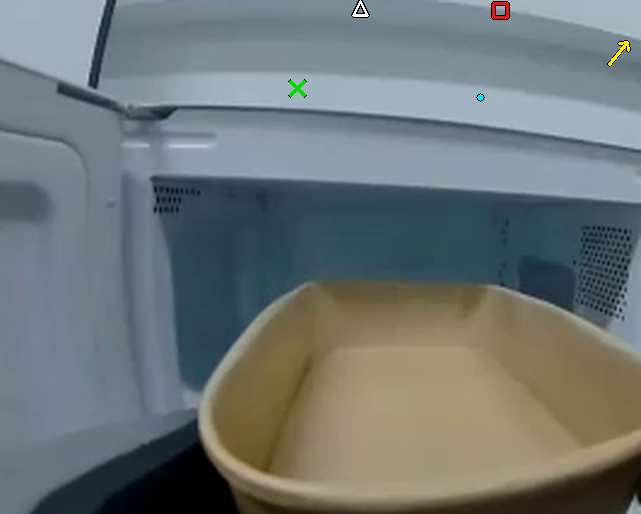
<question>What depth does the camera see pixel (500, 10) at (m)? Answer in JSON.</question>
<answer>{"result_m": 0.713}</answer>
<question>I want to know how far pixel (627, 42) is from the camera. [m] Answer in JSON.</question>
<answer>{"result_m": 0.651}</answer>
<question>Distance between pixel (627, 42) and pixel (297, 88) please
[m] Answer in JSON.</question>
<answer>{"result_m": 0.946}</answer>
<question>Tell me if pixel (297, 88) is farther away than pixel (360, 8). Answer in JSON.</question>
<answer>{"result": true}</answer>
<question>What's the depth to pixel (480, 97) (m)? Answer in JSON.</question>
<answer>{"result_m": 0.866}</answer>
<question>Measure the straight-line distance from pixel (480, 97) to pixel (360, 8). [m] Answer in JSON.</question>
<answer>{"result_m": 0.405}</answer>
